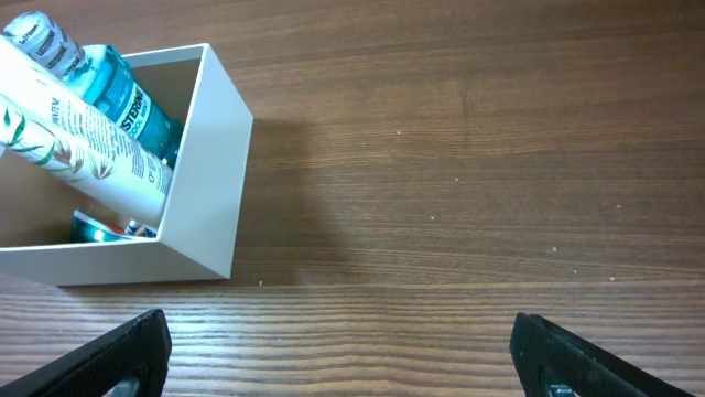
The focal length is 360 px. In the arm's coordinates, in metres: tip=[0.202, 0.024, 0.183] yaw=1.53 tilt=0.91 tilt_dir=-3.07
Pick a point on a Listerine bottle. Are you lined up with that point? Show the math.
Listerine bottle: at (91, 67)
Spot straight below the gripper: (385, 362)
Error right in the picture ≈ -0.209 m
Error up in the picture ≈ 0.197 m
Picture right, in the arm's axes = (cos(yaw), sin(yaw)) = (cos(1.53), sin(1.53)) = (0.041, 0.999)
Picture up, in the arm's axes = (-sin(yaw), cos(yaw)) = (-0.999, 0.041)
Move = error right × picture right + error up × picture up = -0.209 × (0.041, 0.999) + 0.197 × (-0.999, 0.041) = (-0.205, -0.201) m
Target = tip + move = (0.202, 0.024) + (-0.205, -0.201) = (-0.003, -0.177) m
Length of the move = √((-0.205)² + (-0.201)²) = 0.287 m
Lined up (within 0.02 m)? 0.287 ≥ 0.02, so no
